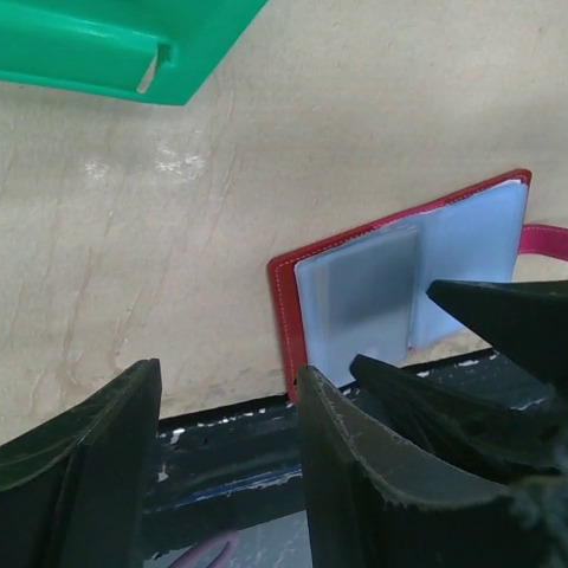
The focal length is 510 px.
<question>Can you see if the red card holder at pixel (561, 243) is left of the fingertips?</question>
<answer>Nope.</answer>
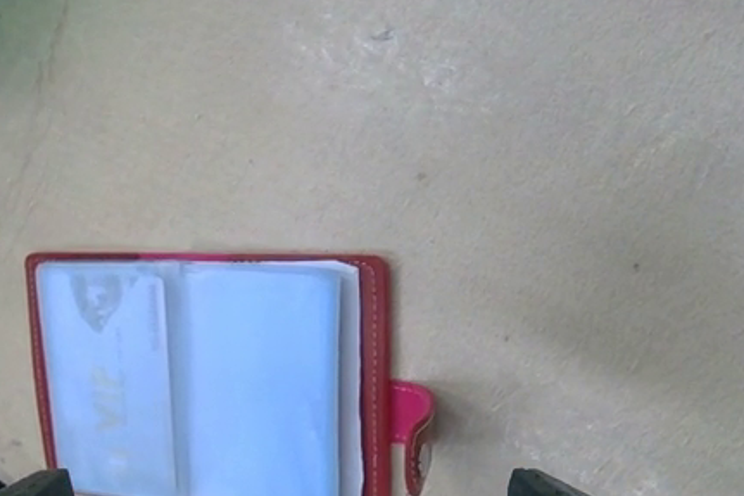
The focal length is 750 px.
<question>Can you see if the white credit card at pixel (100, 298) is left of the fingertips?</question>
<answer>Yep.</answer>
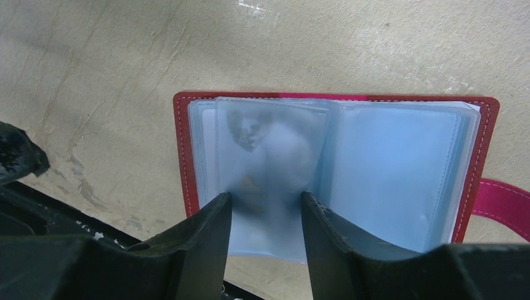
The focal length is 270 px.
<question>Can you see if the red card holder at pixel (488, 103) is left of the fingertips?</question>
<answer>Nope.</answer>
